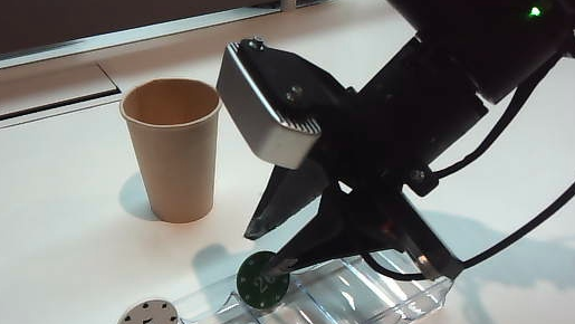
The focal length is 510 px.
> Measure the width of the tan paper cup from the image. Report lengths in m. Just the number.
0.058
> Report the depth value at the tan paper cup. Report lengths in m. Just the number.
0.405
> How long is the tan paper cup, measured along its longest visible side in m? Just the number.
0.110
